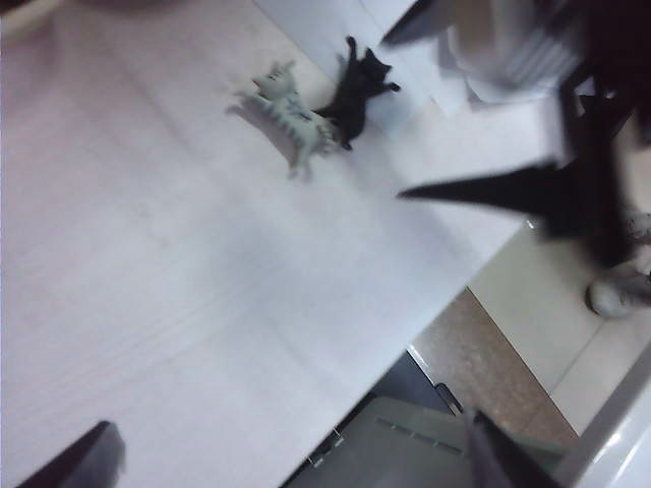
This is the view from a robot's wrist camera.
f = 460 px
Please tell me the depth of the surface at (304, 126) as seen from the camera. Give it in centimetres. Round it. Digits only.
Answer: 26
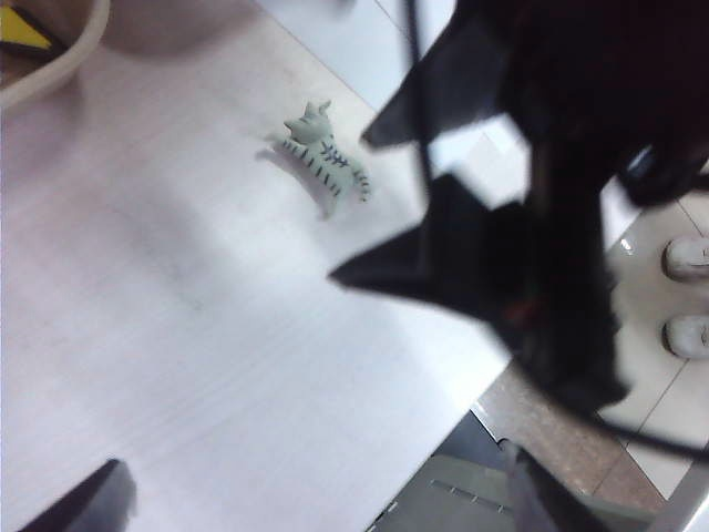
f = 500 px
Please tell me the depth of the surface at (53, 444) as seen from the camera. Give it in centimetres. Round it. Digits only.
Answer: 21
